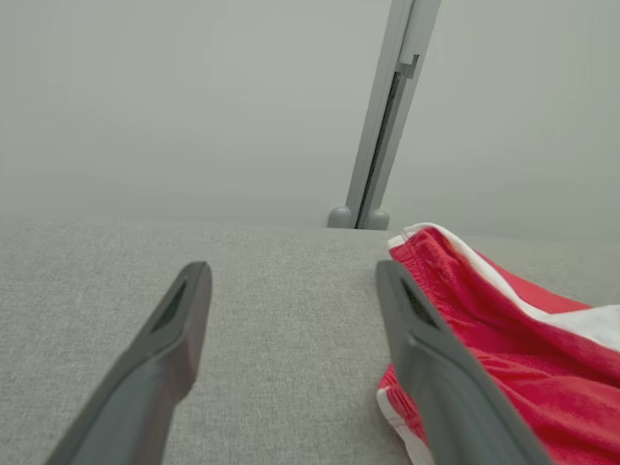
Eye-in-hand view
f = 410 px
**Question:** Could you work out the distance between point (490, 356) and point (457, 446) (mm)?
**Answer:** 186 millimetres.

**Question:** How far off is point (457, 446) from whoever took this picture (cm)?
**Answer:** 6.3 centimetres.

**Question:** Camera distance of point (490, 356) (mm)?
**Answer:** 229 millimetres.

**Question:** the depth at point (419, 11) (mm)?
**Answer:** 609 millimetres.

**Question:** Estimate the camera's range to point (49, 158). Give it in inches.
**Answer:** 24.6 inches.

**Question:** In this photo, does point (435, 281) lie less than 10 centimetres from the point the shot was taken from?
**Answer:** No.

